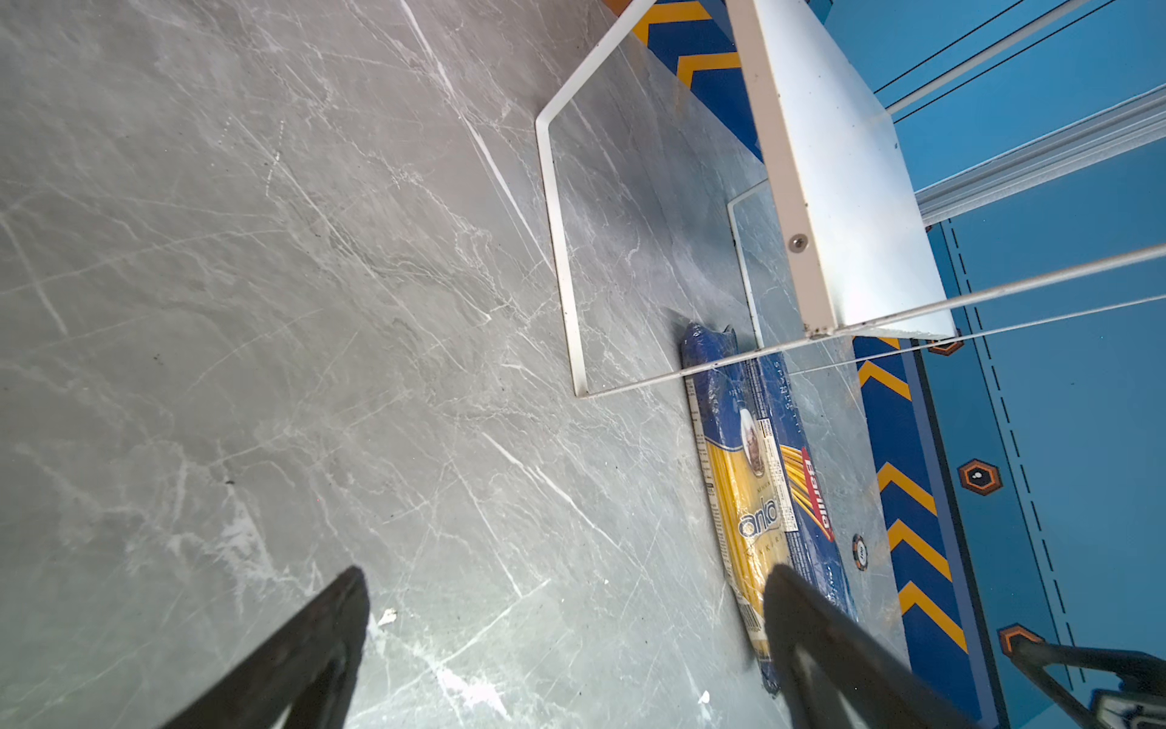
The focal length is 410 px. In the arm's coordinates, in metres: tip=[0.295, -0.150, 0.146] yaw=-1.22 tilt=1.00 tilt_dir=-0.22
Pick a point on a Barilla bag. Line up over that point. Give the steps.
Barilla bag: pixel (771, 517)
Where the gripper would land: (388, 545)
Gap right in the image ≈ 0.306 m
Gap up in the image ≈ 0.005 m
Image right, in the arm's axes = (cos(yaw), sin(yaw)) = (cos(-1.22), sin(-1.22)) = (0.344, -0.939)
Image up, in the arm's axes = (-sin(yaw), cos(yaw)) = (0.939, 0.344)
Move = gap right × image right + gap up × image up = 0.306 × (0.344, -0.939) + 0.005 × (0.939, 0.344) = (0.110, -0.286) m
Target = tip + move = (0.295, -0.150) + (0.110, -0.286) = (0.405, -0.436) m
Distance to move = √(0.110² + (-0.286)²) = 0.306 m
Lined up before the move (within 0.02 m)? 0.306 ≥ 0.02, so no
